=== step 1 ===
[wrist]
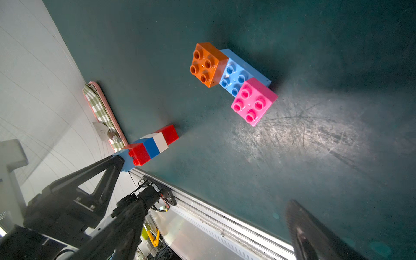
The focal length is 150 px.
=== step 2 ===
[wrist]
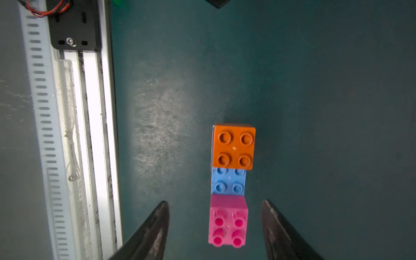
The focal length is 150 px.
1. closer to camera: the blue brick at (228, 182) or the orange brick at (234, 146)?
Looks like the orange brick.
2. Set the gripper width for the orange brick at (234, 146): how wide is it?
Close to 32 mm.
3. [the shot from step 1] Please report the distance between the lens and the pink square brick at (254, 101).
About 139 mm.
